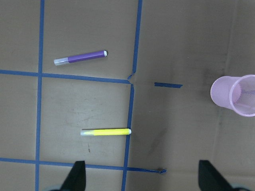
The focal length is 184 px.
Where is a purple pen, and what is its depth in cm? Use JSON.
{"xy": [80, 58], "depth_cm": 46.2}
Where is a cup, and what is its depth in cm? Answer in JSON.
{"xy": [235, 96], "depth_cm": 47.6}
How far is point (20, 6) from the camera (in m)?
0.453
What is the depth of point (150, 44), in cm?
47.0
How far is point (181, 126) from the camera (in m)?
0.497
